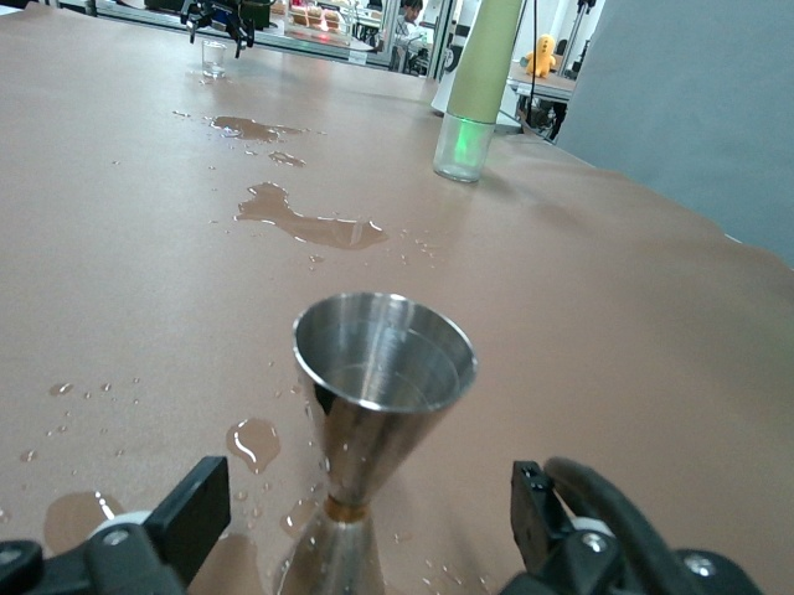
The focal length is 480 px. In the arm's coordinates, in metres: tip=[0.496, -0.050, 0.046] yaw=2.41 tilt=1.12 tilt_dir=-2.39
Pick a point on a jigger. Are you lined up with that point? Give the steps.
Jigger: pixel (379, 422)
Going straight down, the gripper lands at: (370, 484)
Gap right in the image ≈ -0.005 m
Gap up in the image ≈ -0.027 m (as if seen from straight overhead; perspective puts the point's pixel above the landing spot)
Image right, in the arm's axes = (cos(yaw), sin(yaw)) = (cos(2.41), sin(2.41)) = (-0.744, 0.668)
Image up, in the arm's axes = (-sin(yaw), cos(yaw)) = (-0.668, -0.744)
Move = gap right × image right + gap up × image up = -0.005 × (-0.744, 0.668) + (-0.027) × (-0.668, -0.744) = (0.022, 0.017) m
New position = tip + move = (0.496, -0.050) + (0.022, 0.017) = (0.518, -0.033) m
Distance to move = √(0.022² + 0.017²) = 0.028 m
Lined up (within 0.02 m)? 0.028 ≥ 0.02, so no
